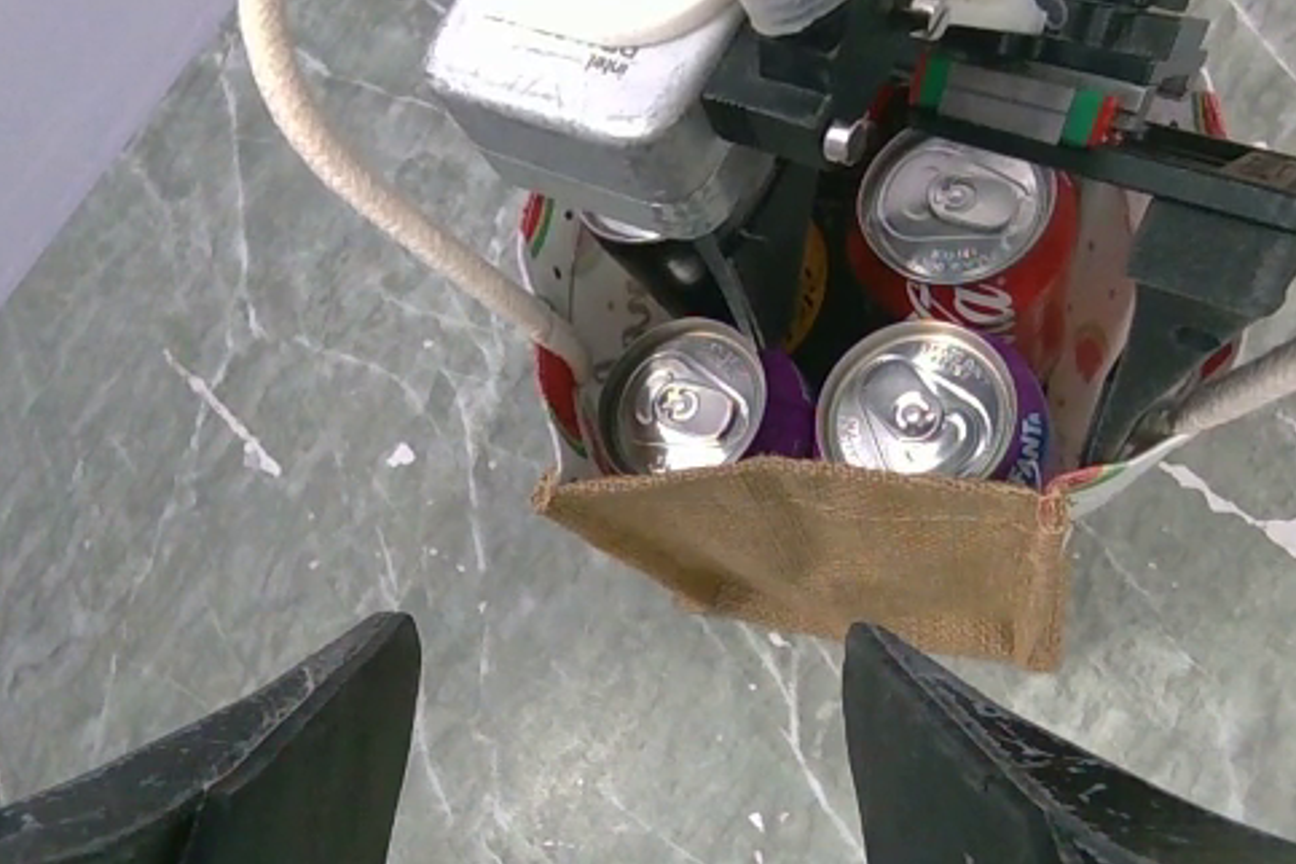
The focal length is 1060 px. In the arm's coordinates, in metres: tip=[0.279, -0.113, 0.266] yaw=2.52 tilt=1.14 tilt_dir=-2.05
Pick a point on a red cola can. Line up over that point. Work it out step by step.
Red cola can: at (959, 237)
Going straight down, the gripper lands at: (868, 727)
Offset right in the picture ≈ 0.046 m
Offset up in the picture ≈ 0.128 m
Picture right, in the arm's axes = (cos(yaw), sin(yaw)) = (cos(2.52), sin(2.52)) = (-0.813, 0.582)
Picture up, in the arm's axes = (-sin(yaw), cos(yaw)) = (-0.582, -0.813)
Move = offset right × picture right + offset up × picture up = 0.046 × (-0.813, 0.582) + 0.128 × (-0.582, -0.813) = (-0.112, -0.077) m
New position = tip + move = (0.279, -0.113) + (-0.112, -0.077) = (0.167, -0.190) m
Distance to move = √((-0.112)² + (-0.077)²) = 0.136 m
Lined up already (within 0.02 m)? 0.136 ≥ 0.02, so no
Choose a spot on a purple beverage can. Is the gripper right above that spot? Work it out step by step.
Purple beverage can: at (690, 398)
Going straight down, the gripper lands at: (868, 727)
Offset right in the picture ≈ -0.033 m
Offset up in the picture ≈ 0.089 m
Picture right, in the arm's axes = (cos(yaw), sin(yaw)) = (cos(2.52), sin(2.52)) = (-0.813, 0.582)
Picture up, in the arm's axes = (-sin(yaw), cos(yaw)) = (-0.582, -0.813)
Move = offset right × picture right + offset up × picture up = -0.033 × (-0.813, 0.582) + 0.089 × (-0.582, -0.813) = (-0.025, -0.092) m
New position = tip + move = (0.279, -0.113) + (-0.025, -0.092) = (0.254, -0.205) m
Distance to move = √((-0.025)² + (-0.092)²) = 0.095 m
Lined up (within 0.02 m)? 0.095 ≥ 0.02, so no
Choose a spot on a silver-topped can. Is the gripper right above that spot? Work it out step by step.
Silver-topped can: at (943, 398)
Going straight down, the gripper lands at: (868, 727)
Offset right in the picture ≈ 0.038 m
Offset up in the picture ≈ 0.080 m
Picture right, in the arm's axes = (cos(yaw), sin(yaw)) = (cos(2.52), sin(2.52)) = (-0.813, 0.582)
Picture up, in the arm's axes = (-sin(yaw), cos(yaw)) = (-0.582, -0.813)
Move = offset right × picture right + offset up × picture up = 0.038 × (-0.813, 0.582) + 0.080 × (-0.582, -0.813) = (-0.077, -0.043) m
New position = tip + move = (0.279, -0.113) + (-0.077, -0.043) = (0.202, -0.156) m
Distance to move = √((-0.077)² + (-0.043)²) = 0.088 m
Lined up (within 0.02 m)? 0.088 ≥ 0.02, so no
